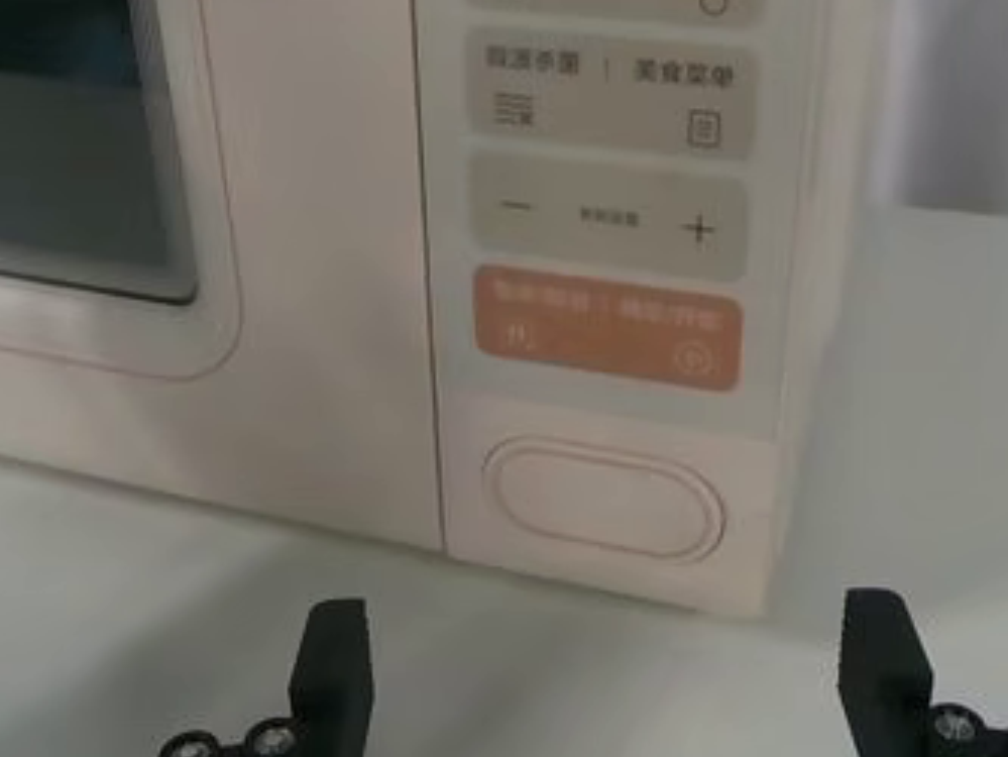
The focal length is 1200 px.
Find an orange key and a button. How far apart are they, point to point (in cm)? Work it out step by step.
Orange key: pixel (609, 328), depth ≈ 25.3 cm
Button: pixel (609, 504), depth ≈ 27.5 cm
Offset across the image ≈ 4.2 cm
Depth offset = 27.5 - 25.3 = 2.2 cm
Distance = sqrt(offset across the image^2 + depth offset^2) = sqrt(4.2^2 + 2.2^2) = 4.7 cm
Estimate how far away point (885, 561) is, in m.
0.318
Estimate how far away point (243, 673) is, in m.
0.283
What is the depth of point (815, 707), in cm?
27.5
